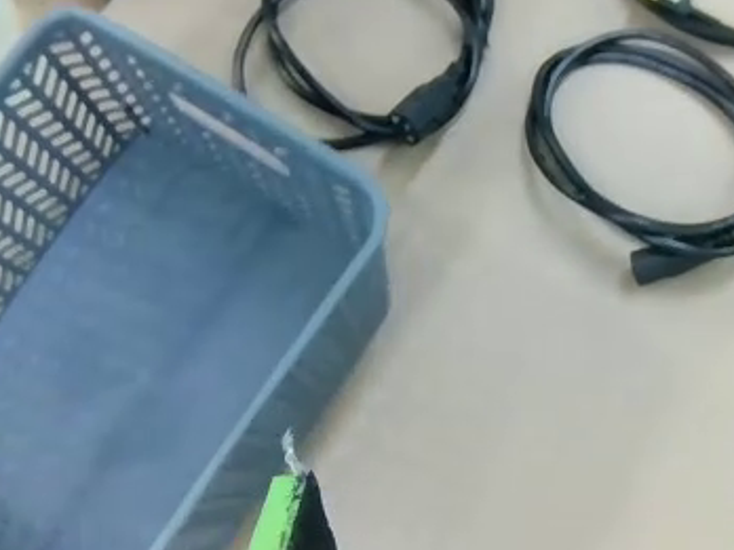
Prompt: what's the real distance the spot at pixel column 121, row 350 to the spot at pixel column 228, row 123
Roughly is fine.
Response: 0.16 metres.

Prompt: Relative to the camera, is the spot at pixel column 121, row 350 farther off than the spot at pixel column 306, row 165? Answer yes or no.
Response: Yes.

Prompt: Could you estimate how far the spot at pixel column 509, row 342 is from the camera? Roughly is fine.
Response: 0.41 metres.

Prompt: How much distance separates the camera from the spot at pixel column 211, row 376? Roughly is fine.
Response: 0.42 metres.

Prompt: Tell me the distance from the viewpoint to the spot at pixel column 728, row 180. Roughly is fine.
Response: 0.42 metres.

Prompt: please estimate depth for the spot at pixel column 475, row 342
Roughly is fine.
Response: 0.41 metres.

